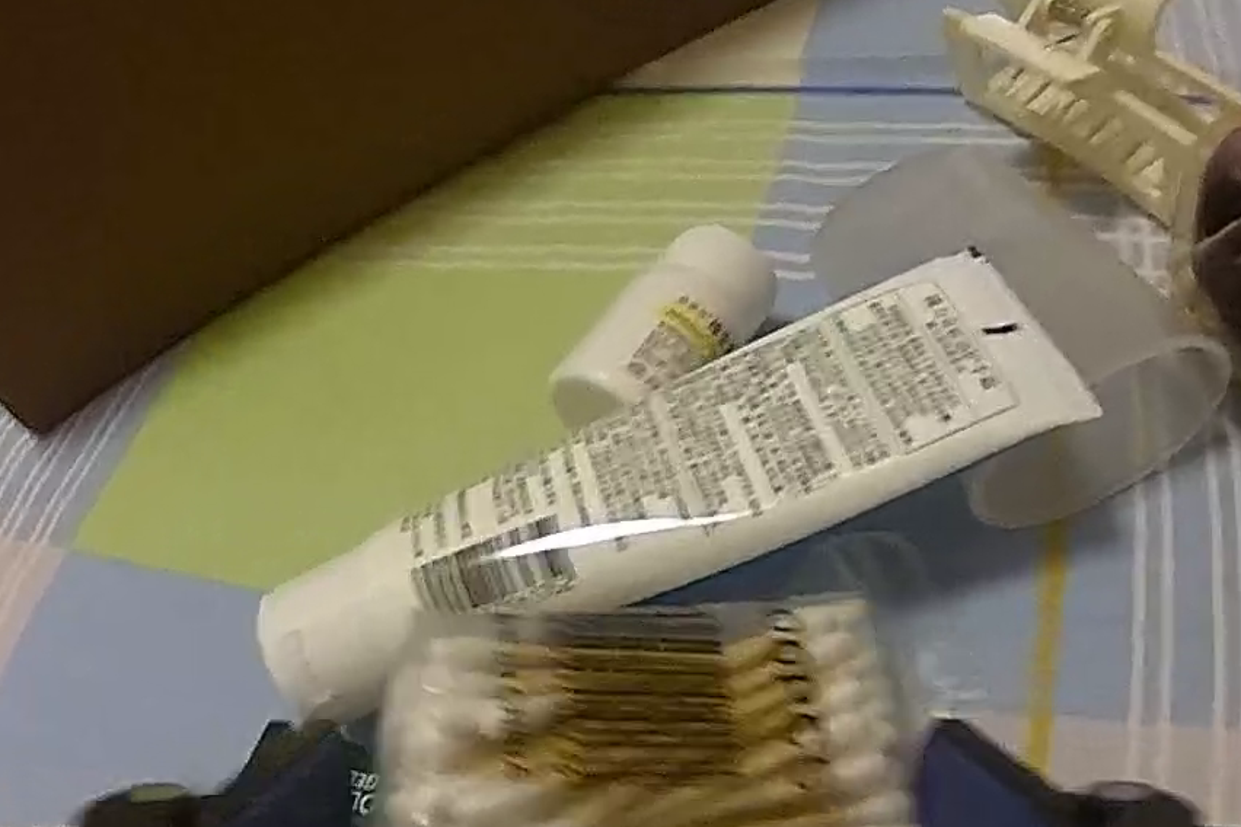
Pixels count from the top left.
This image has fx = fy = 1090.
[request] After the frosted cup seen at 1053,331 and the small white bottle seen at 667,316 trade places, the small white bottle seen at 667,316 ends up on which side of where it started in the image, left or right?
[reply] Right
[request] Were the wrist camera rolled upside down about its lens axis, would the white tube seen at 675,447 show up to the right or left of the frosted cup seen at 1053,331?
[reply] Right
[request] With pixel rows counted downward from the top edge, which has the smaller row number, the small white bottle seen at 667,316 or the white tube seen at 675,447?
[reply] The small white bottle
